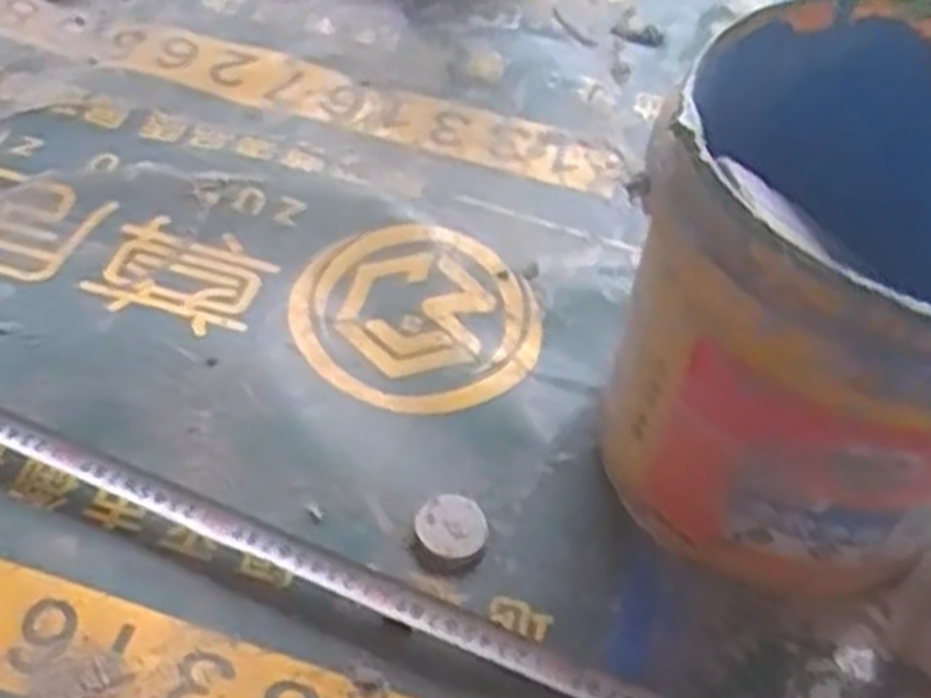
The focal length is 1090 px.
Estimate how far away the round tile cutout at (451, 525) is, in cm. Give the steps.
Endpoints: (412, 528), (489, 528)
Actual span: about 4.4 cm
Span in the image = 489 - 412 = 77 px
Depth = focal length * actual span / span in the image = 1090 * 4.4 / 77 = 62.3 cm
